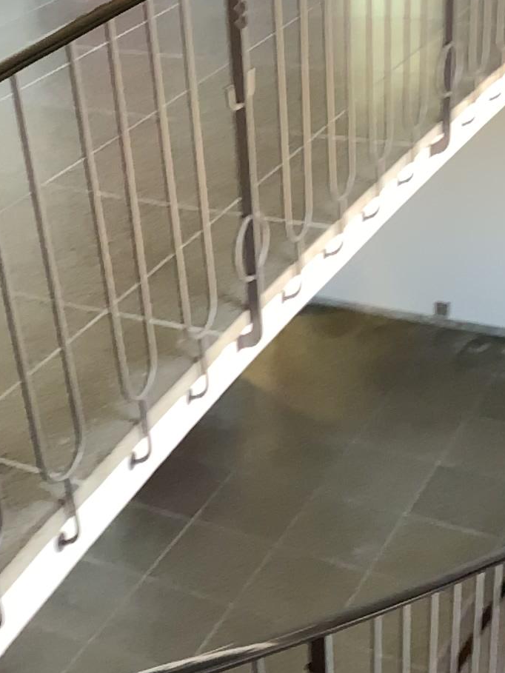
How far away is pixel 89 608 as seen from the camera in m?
2.62

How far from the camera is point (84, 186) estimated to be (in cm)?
270

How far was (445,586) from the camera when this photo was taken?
280 cm

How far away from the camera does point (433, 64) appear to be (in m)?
4.00

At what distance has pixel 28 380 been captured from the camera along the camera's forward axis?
2.83 metres

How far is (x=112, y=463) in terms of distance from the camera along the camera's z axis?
8.75ft

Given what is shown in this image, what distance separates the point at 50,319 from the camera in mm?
2574

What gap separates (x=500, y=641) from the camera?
3387 mm
